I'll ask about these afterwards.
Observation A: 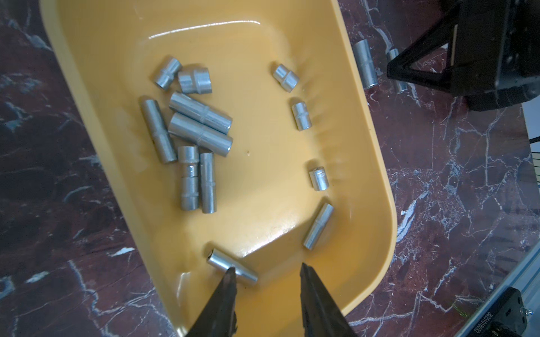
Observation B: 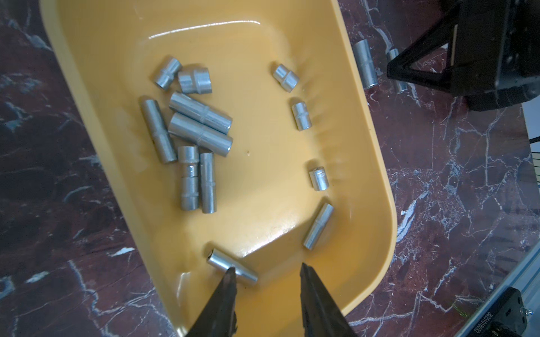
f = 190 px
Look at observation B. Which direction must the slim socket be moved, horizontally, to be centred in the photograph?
right
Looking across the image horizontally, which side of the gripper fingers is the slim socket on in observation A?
left
